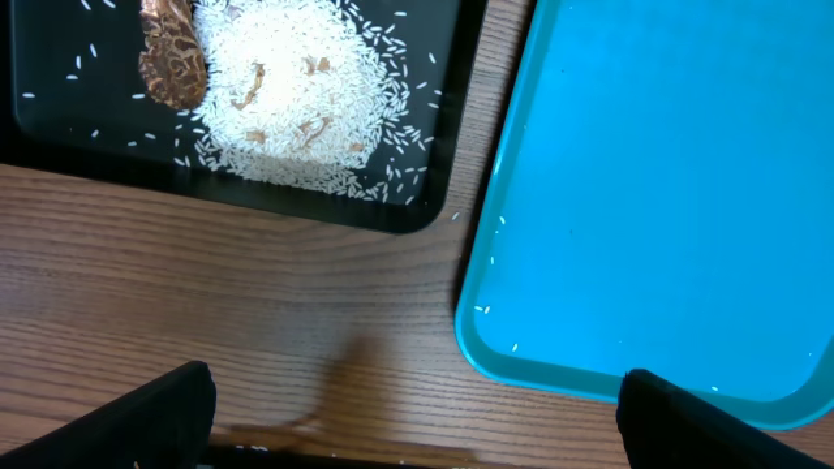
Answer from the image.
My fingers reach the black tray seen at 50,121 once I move 22.2 centimetres to the left, 2.3 centimetres up and 18.5 centimetres forward.
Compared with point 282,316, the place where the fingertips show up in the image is lower.
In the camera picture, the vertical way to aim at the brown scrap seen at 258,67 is up.
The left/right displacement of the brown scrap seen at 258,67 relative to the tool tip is 9.3 centimetres to the left.
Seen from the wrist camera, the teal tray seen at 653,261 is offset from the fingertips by 16.4 centimetres to the right.
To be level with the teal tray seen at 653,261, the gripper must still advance 18.6 centimetres.
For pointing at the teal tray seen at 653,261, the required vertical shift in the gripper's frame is down.
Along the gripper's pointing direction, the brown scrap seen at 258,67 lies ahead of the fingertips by 19.4 centimetres.
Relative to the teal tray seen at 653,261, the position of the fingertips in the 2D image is lower.
